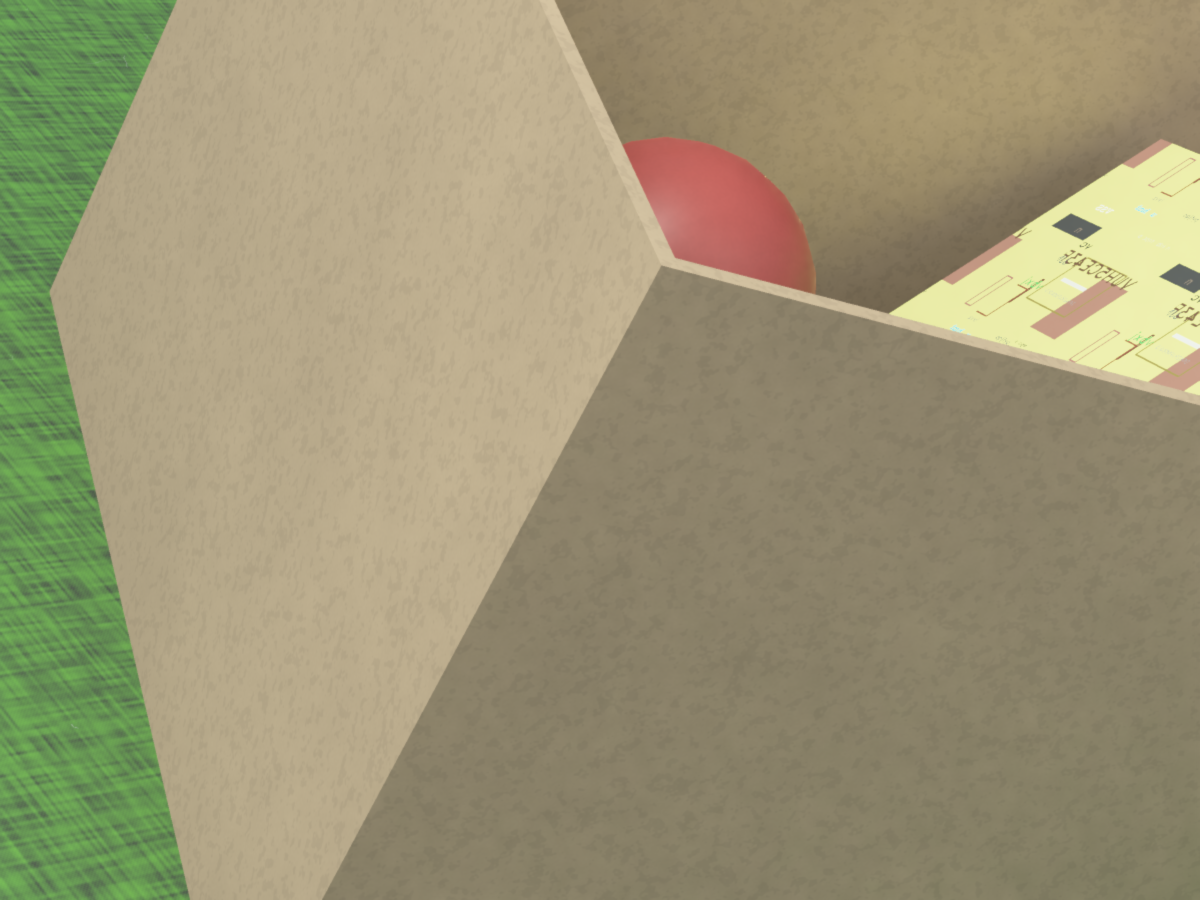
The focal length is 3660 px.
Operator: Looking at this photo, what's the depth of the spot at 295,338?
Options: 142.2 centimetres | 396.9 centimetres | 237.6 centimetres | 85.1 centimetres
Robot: 85.1 centimetres
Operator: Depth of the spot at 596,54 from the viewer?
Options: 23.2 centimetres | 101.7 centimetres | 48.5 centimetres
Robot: 101.7 centimetres
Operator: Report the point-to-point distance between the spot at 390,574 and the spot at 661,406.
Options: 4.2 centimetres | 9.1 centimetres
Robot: 9.1 centimetres
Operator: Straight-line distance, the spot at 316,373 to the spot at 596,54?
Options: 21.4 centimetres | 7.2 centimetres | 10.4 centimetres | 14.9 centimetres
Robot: 21.4 centimetres
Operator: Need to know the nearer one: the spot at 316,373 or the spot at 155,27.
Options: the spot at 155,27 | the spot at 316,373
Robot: the spot at 316,373
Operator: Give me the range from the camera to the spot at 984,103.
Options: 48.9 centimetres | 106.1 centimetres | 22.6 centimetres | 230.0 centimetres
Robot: 106.1 centimetres
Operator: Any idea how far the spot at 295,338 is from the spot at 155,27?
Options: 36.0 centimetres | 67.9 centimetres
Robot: 36.0 centimetres
